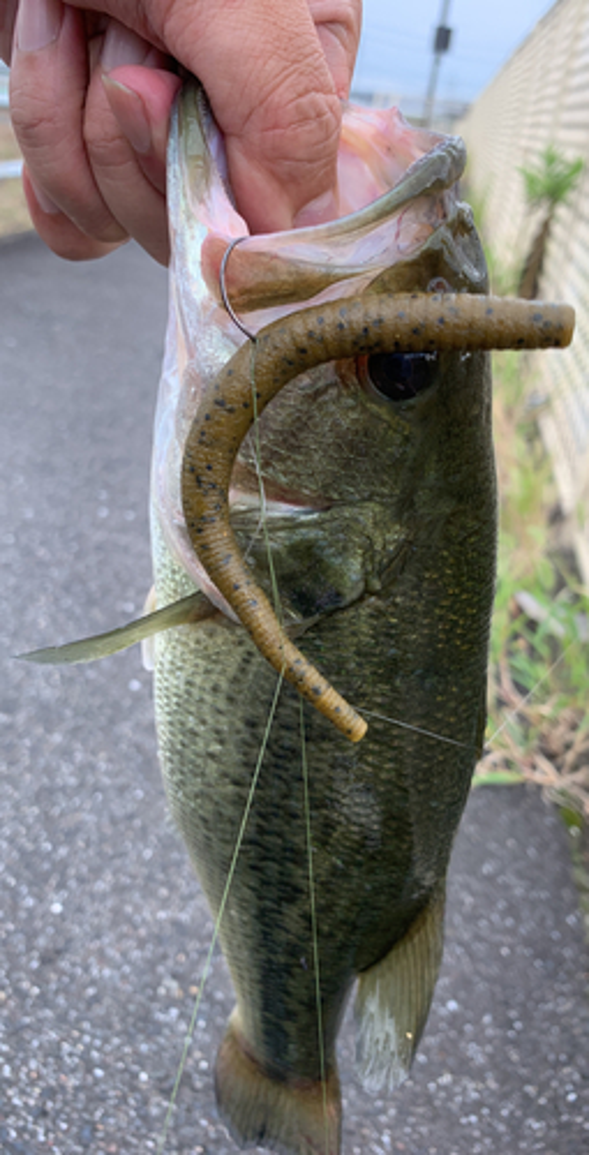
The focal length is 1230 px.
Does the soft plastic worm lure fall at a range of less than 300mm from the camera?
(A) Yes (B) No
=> (A) Yes
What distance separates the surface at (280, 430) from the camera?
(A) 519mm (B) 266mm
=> (B) 266mm
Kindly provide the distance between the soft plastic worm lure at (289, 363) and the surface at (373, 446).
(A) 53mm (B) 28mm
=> (A) 53mm
